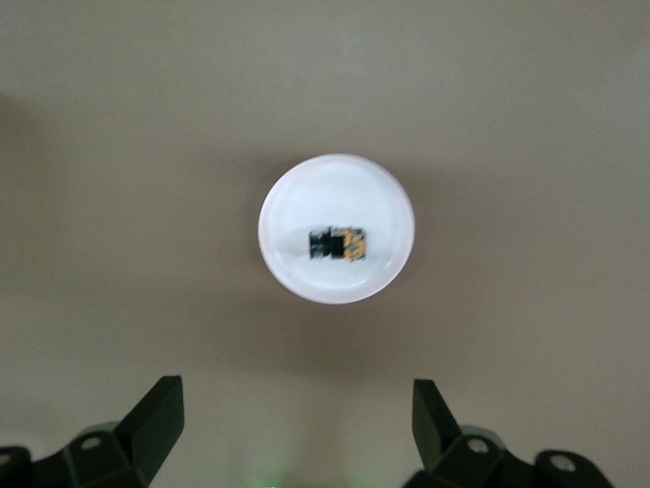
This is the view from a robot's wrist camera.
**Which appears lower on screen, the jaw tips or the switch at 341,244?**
In the camera image, the jaw tips appear lower than the switch at 341,244.

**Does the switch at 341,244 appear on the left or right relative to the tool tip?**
That's right.

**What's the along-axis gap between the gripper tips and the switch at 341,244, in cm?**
30.6cm in the pointing direction.

